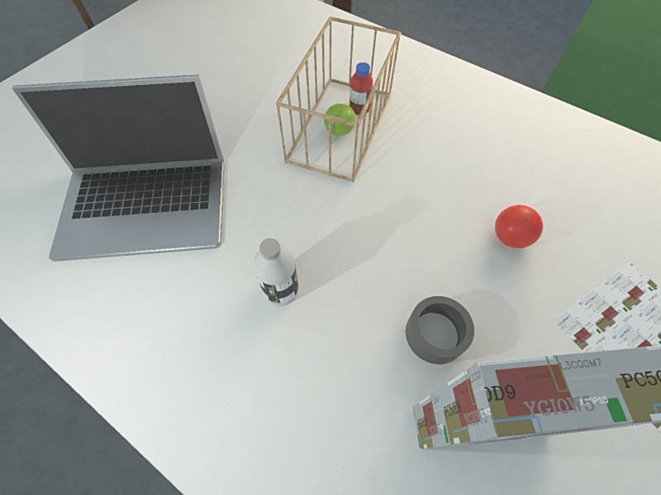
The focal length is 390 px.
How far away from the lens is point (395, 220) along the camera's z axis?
0.78 meters

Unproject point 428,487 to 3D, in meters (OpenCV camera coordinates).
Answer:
(0.140, 0.343, 0.562)

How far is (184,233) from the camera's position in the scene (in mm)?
752

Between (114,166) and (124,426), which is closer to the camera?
(124,426)

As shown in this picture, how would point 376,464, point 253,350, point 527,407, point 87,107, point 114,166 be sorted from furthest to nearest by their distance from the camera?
point 114,166, point 87,107, point 253,350, point 376,464, point 527,407

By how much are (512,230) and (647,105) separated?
49.81 inches

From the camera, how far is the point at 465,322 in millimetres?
630

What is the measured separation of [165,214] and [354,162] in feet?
1.26

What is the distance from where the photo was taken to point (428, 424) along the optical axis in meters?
0.53

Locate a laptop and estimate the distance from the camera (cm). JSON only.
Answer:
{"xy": [132, 165], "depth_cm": 82.4}

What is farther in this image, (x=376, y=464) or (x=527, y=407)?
(x=376, y=464)

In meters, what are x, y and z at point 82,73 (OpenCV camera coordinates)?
(-0.627, -0.442, 0.992)

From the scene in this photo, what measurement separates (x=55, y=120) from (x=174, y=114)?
215 mm

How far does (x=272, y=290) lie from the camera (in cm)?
63.2

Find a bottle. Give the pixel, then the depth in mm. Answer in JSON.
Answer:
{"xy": [276, 272], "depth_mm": 590}

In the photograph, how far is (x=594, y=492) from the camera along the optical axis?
0.56 metres

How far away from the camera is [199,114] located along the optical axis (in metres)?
0.74

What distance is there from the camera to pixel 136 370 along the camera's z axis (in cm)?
63.9

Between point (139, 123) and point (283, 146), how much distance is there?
10.85 inches
